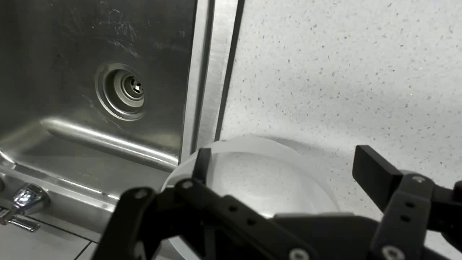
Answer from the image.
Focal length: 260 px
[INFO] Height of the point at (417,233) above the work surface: 0.221 metres
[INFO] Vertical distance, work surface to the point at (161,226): 0.216 metres
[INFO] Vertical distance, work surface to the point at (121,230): 0.234 metres
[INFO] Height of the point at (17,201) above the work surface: 0.025 metres
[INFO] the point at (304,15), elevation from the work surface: 0.000 metres
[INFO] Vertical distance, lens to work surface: 0.286 metres
